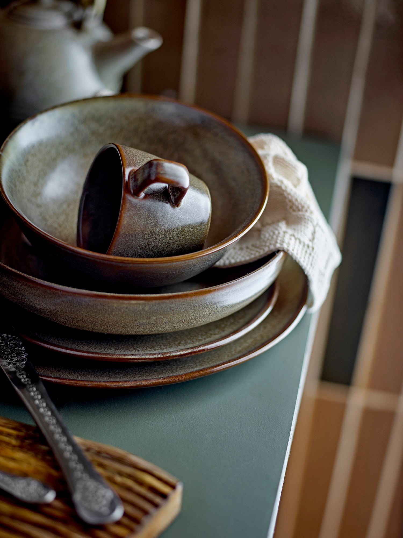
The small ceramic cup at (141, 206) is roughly 3.5 inches across.
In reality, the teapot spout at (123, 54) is 1.3 inches wide.
